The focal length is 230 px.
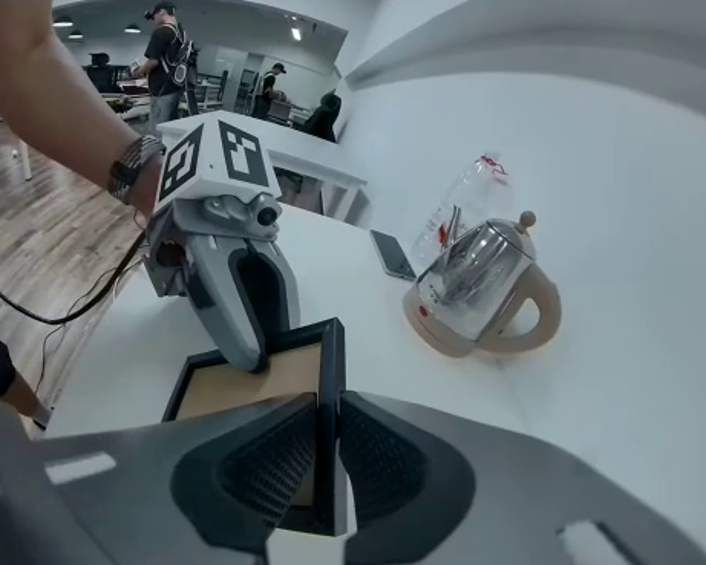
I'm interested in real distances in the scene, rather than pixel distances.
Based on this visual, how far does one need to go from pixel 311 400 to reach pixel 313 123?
279.8 cm

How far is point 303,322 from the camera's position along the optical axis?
0.954 ft

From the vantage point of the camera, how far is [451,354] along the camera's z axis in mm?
358

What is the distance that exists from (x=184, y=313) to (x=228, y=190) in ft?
0.513

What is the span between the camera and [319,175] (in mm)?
1028

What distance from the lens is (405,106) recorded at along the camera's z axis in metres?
1.026

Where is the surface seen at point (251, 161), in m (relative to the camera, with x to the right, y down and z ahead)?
(-0.087, -0.106, 0.176)

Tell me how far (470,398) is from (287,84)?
5593 mm

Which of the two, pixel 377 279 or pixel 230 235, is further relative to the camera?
pixel 377 279

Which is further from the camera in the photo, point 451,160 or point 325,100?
point 325,100

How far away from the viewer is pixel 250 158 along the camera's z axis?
0.574ft

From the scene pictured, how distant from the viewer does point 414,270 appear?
1.725 feet

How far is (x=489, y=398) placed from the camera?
32.2 centimetres

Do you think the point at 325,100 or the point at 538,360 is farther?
the point at 325,100

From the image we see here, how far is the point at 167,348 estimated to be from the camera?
0.186 m

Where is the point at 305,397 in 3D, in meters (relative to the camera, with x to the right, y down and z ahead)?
(-0.023, 0.057, 0.106)

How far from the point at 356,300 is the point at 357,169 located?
1.070 m

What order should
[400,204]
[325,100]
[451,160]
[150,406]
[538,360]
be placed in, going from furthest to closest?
1. [325,100]
2. [400,204]
3. [451,160]
4. [538,360]
5. [150,406]

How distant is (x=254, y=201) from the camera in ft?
0.585

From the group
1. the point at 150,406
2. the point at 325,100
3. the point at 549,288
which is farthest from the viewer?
the point at 325,100

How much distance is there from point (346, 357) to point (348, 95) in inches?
143.92

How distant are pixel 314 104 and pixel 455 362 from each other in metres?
5.321

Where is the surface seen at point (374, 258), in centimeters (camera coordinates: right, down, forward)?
(4.7, -5.3, 49.8)
